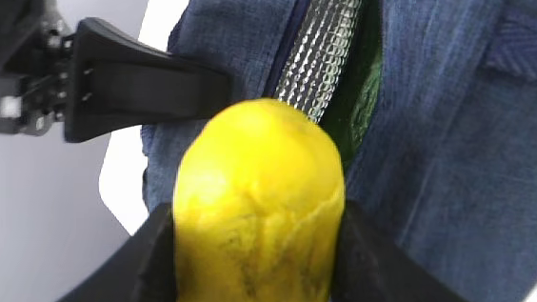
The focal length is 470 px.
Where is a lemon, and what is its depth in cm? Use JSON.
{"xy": [259, 192], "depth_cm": 10.4}
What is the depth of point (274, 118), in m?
0.12
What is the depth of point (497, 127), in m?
0.14
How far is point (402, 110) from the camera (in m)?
0.14
